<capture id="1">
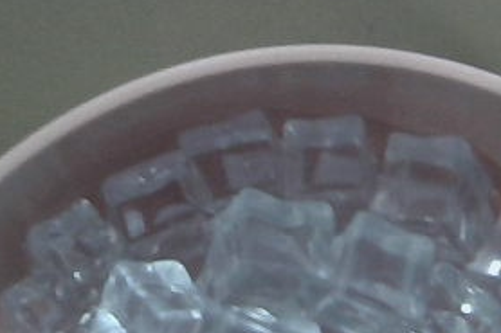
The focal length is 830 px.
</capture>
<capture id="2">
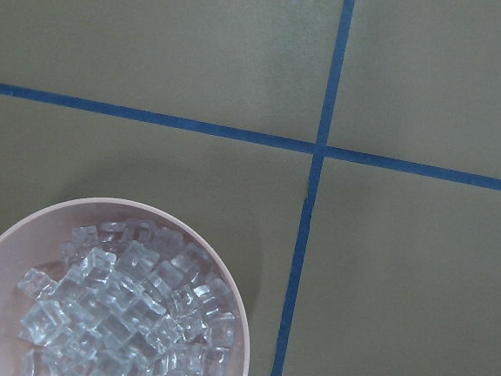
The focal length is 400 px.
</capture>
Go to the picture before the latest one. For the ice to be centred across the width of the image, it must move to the left.
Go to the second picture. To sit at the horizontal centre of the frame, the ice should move right.
